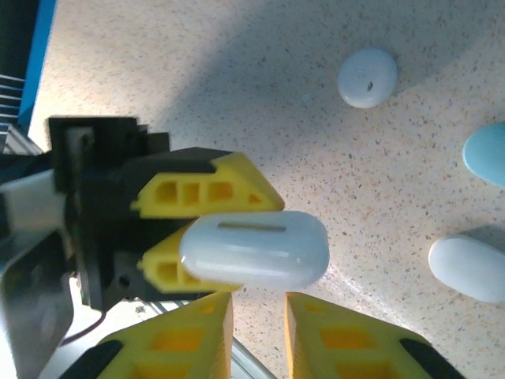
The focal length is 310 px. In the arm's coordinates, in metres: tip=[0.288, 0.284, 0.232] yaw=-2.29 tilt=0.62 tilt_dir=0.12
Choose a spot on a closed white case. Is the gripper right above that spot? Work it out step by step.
Closed white case: pixel (256, 249)
Spot straight below the gripper: (285, 285)
Offset right in the image ≈ -0.010 m
Offset up in the image ≈ 0.013 m
Image right, in the arm's axes = (cos(yaw), sin(yaw)) = (cos(-2.29), sin(-2.29)) = (-0.659, -0.752)
Image up, in the arm's axes = (-sin(yaw), cos(yaw)) = (0.752, -0.659)
Move = offset right × image right + offset up × image up = -0.010 × (-0.659, -0.752) + 0.013 × (0.752, -0.659) = (0.016, -0.001) m
Goal = tip + move = (0.288, 0.284) + (0.016, -0.001) = (0.304, 0.283) m
Distance to move = √(0.016² + (-0.001)²) = 0.016 m
Lined up (within 0.02 m)? 0.016 < 0.02, so yes
